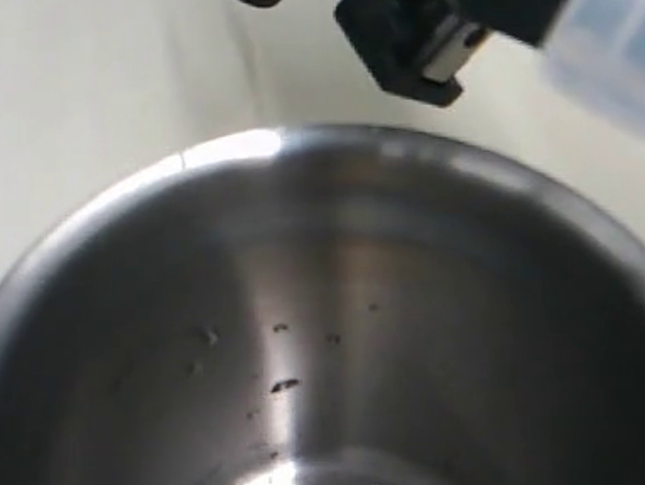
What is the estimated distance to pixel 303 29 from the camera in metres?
0.29

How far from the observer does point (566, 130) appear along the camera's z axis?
10.26 inches

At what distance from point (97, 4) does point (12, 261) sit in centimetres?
11.7

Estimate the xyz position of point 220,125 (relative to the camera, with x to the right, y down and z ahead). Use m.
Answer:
(-0.031, -0.035, 0.248)

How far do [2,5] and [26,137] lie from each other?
0.07 metres

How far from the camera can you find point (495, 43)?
0.951ft

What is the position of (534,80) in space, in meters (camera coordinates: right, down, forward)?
(0.070, -0.054, 0.277)

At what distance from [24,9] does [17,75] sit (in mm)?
37

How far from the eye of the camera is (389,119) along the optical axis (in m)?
0.26

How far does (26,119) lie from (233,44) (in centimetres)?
7.3

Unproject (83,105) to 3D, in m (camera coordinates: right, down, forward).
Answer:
(-0.073, -0.042, 0.250)

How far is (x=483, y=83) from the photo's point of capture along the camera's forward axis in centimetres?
27.4

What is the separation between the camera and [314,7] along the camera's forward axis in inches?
11.66

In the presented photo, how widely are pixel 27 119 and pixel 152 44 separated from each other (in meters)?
0.05

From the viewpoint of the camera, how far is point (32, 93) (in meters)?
0.25

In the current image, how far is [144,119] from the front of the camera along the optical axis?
0.813 feet

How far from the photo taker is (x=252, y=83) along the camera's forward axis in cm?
26.3

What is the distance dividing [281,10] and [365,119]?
0.208 ft
